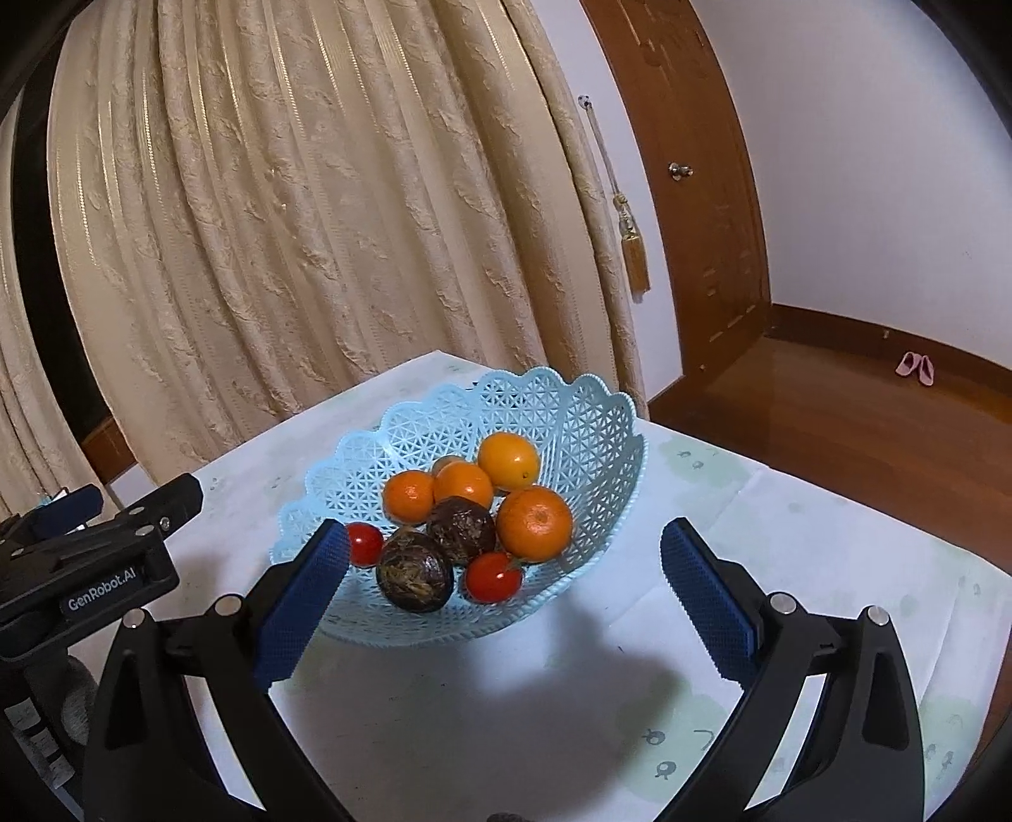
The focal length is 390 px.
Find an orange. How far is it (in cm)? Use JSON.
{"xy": [536, 518], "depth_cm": 18.3}
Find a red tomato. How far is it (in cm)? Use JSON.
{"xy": [490, 580], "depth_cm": 16.9}
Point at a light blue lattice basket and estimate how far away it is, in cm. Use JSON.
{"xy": [581, 426], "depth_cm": 24.3}
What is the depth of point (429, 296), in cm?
78.9
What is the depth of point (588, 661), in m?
0.14
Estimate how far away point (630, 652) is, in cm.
13.6
